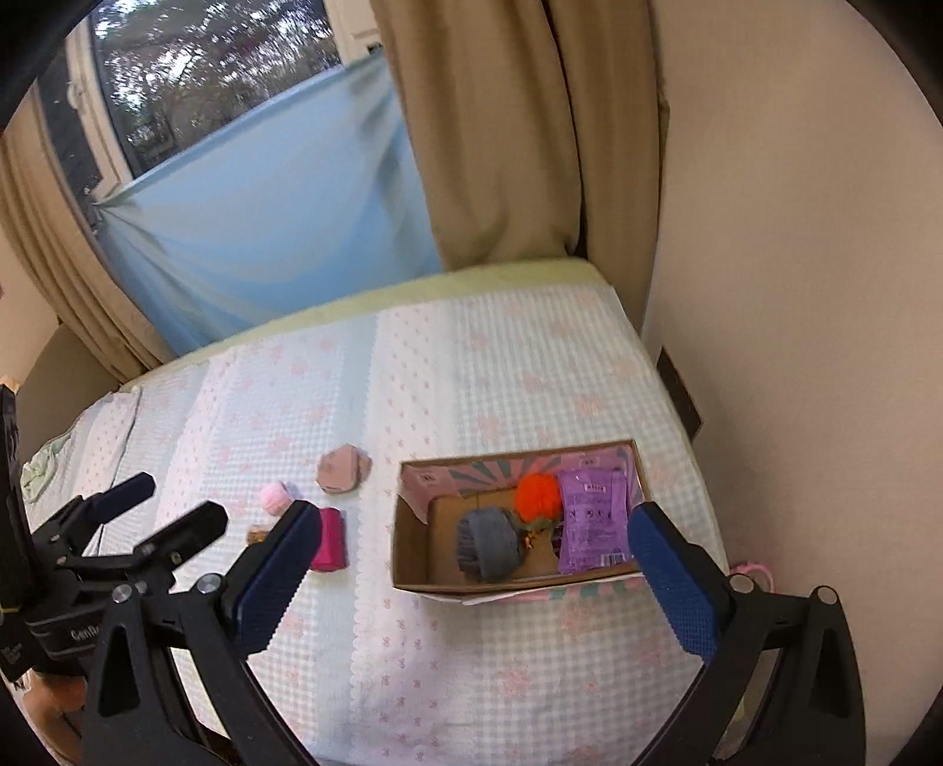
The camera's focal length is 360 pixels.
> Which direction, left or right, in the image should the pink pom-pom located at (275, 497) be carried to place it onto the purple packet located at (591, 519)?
right
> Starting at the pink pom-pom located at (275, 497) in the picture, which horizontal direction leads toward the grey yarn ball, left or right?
right
